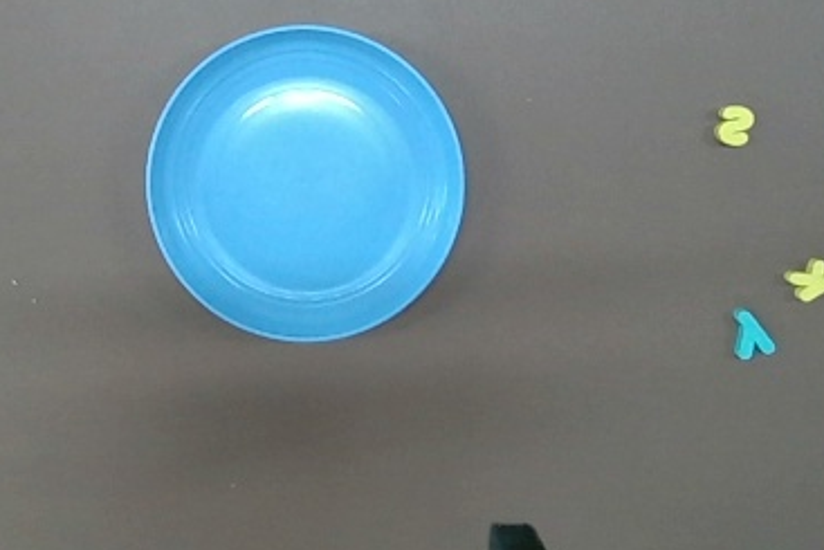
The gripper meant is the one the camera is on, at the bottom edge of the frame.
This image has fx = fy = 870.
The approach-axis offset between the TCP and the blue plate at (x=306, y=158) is 15.8 in.
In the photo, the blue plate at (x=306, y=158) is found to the right of the gripper.
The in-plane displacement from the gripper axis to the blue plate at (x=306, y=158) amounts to 0.8 in right and 2.5 in up.
